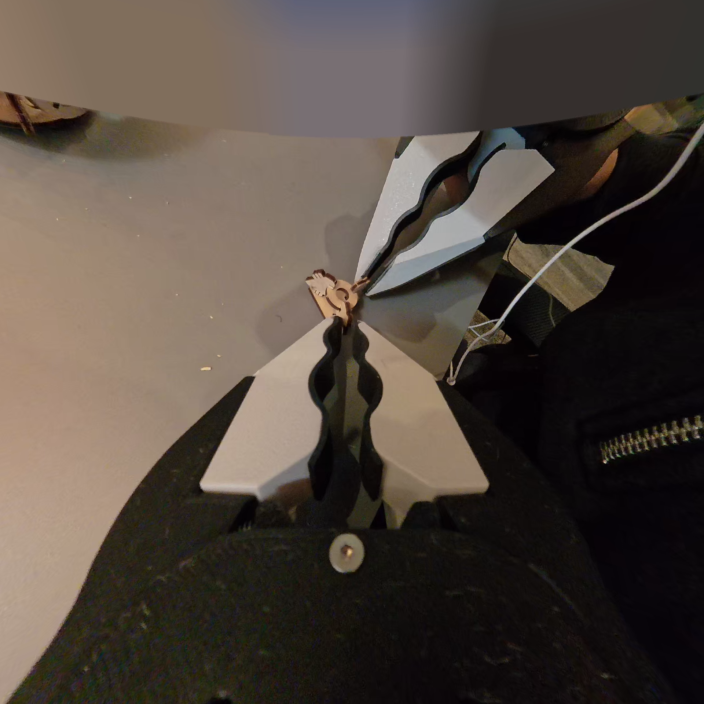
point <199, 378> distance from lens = 12.6 cm.
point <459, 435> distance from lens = 7.6 cm.
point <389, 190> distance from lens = 14.8 cm.
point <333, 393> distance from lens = 14.9 cm.
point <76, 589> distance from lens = 9.2 cm.
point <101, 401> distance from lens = 11.0 cm.
